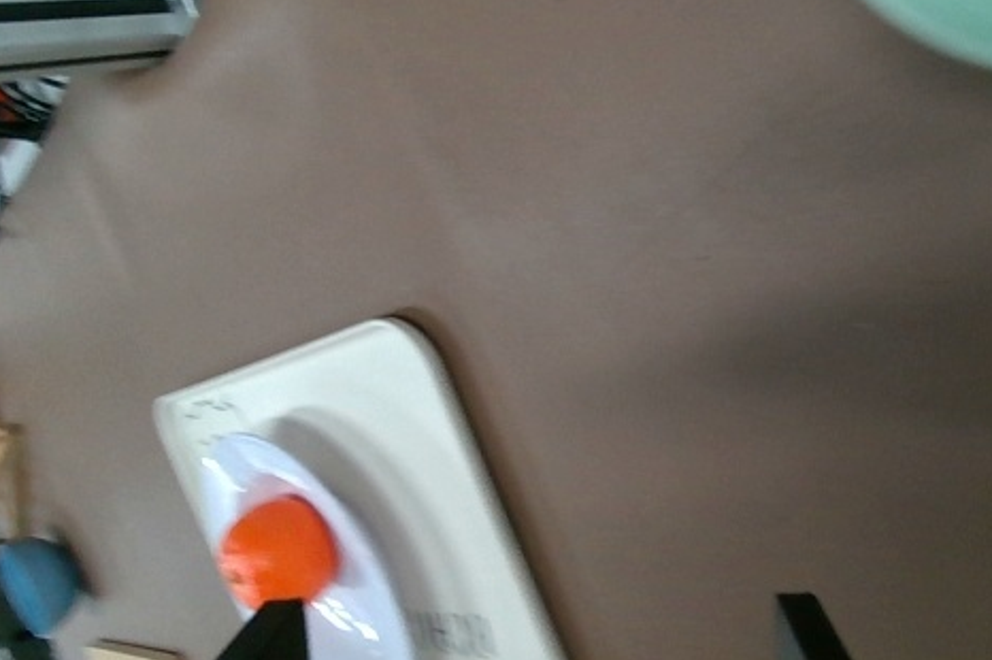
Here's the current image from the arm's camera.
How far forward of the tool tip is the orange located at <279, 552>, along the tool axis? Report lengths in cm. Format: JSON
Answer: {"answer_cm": 33.4}
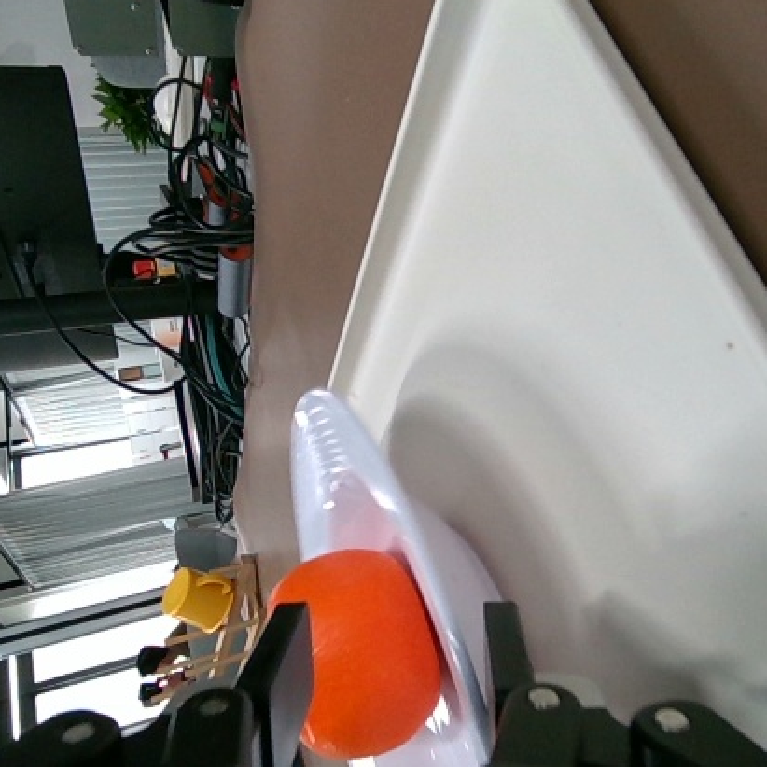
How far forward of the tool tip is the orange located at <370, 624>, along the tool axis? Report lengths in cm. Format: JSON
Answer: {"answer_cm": 3.6}
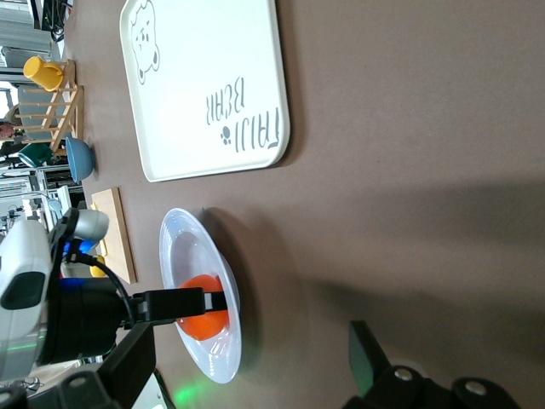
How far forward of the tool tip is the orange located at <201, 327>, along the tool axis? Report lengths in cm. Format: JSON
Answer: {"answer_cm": 20.1}
